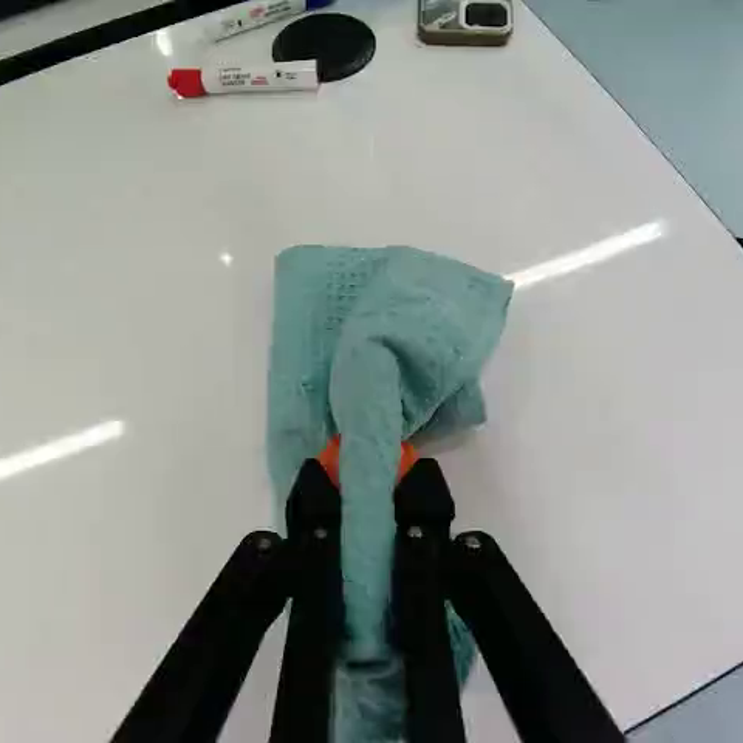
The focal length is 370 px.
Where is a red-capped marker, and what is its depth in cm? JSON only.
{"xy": [243, 81], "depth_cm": 29.2}
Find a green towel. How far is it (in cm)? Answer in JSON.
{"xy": [406, 318], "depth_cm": 14.9}
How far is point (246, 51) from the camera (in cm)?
31.7
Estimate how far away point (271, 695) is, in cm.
17.8
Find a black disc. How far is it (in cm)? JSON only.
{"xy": [336, 44], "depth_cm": 31.1}
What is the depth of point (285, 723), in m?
0.08
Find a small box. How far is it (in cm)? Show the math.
Pixel: (465, 17)
Edge pixels: (417, 23), (513, 23)
Size in the image = 513 - 417 = 96 px
Physical size ≈ 8.0 cm
Distance from the camera = focal length · physical size / size in the image = 370 · 8.0 / 96 = 30.8 cm
